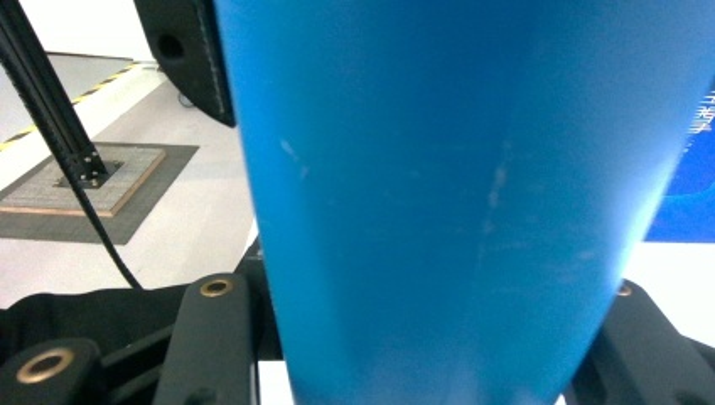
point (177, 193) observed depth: 1333 mm
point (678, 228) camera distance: 246 mm
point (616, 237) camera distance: 47 mm
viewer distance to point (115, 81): 2171 mm
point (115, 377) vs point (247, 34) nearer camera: Point (247, 34)
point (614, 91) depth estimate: 35 mm
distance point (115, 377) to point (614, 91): 84 mm
